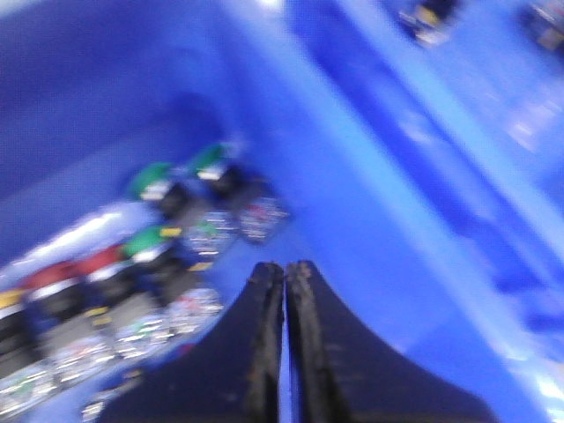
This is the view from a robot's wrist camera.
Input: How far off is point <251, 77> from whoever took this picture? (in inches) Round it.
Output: That's 10 in.
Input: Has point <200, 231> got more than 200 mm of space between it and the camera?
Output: Yep.
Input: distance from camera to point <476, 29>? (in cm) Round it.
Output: The camera is 42 cm from point <476, 29>.
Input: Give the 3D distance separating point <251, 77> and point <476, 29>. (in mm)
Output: 279 mm
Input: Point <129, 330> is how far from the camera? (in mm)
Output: Somewhere near 283 mm.
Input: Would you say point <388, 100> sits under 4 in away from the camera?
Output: Nope.
